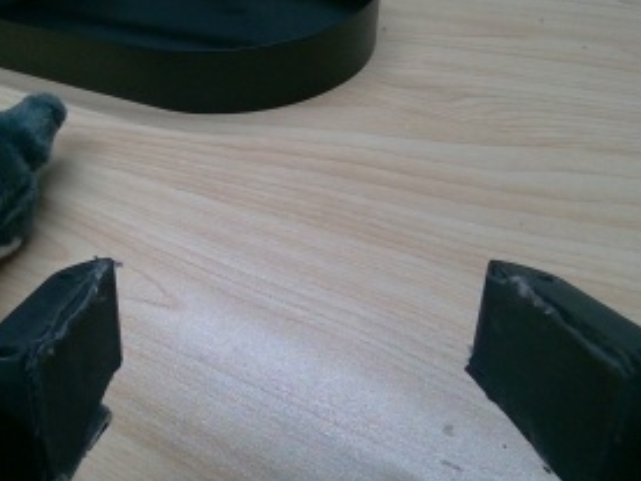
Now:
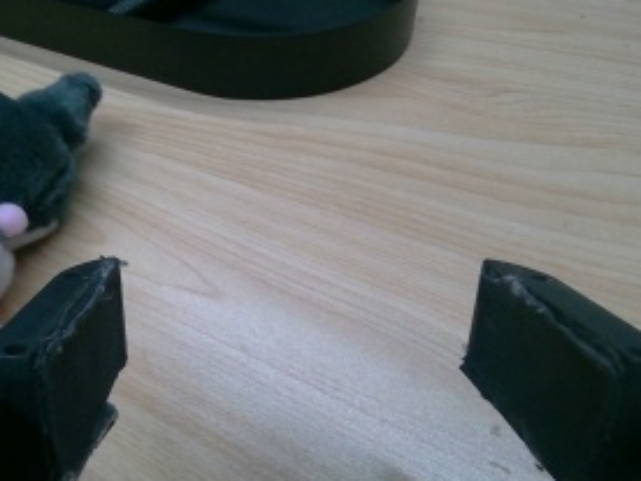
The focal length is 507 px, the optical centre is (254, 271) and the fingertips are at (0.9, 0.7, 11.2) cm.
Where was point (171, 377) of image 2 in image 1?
[128, 388]
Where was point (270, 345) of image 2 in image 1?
[227, 353]
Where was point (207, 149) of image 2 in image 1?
[171, 164]
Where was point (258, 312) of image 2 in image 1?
[216, 321]
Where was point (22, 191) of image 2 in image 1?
out of view
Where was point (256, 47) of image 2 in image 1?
[217, 61]
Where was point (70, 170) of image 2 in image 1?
[32, 189]
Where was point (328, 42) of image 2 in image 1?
[289, 54]
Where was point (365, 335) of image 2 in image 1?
[323, 340]
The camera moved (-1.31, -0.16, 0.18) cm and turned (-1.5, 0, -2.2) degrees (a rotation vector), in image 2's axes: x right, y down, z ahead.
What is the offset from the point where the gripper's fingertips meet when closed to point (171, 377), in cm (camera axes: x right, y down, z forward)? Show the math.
Match in image 1: (128, 388)
Lens distortion: small
Without the rotation = (128, 388) rotated by (1.5, 0, 2.2) degrees = (125, 369)
Disparity in x = 125 - 171 = -46 px
Pixels from centre = 125 - 254 = -129 px
Depth = (focal length * move right - pixels from centre * move ahead) / disparity = (507 * (-1.31) - (-129) * 0.18) / (-46) = (-664.17 - (-23.22)) / (-46) = -640.95 / (-46) = 13.9 cm
Right of the camera = (x - centre x) * depth / focal length = (171 - 254) * 13.9 / 507 = -2.3 cm
Down from the camera = (y - centre y) * depth / focal length = (377 - 271) * 13.9 / 507 = 2.9 cm
From the fingertips = (right, down, depth) - fingertips = (-2.3, 2.9, 13.9) - (0.9, 0.7, 11.2) = (-3.2, 2.2, 2.7) cm
Would closing now pinch that exact spot? no
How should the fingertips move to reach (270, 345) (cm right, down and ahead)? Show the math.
Match in image 1: (227, 353)
Lens distortion: small
Without the rotation = (227, 353) rotated by (1.5, 0, 2.2) degrees = (224, 338)
Disparity in x = 224 - 270 = -46 px
Pixels from centre = 224 - 254 = -30 px
Depth = (focal length * move right - pixels from centre * move ahead) / disparity = (507 * (-1.31) - (-30) * 0.18) / (-46) = (-664.17 - (-5.4)) / (-46) = -658.77 / (-46) = 14.3 cm
Right of the camera = (x - centre x) * depth / focal length = (270 - 254) * 14.3 / 507 = 0.5 cm
Down from the camera = (y - centre y) * depth / focal length = (345 - 271) * 14.3 / 507 = 2.1 cm
From the fingertips = (right, down, depth) - fingertips = (0.5, 2.1, 14.3) - (0.9, 0.7, 11.2) = (-0.4, 1.4, 3.1) cm
Would closing now pinch that exact spot? no
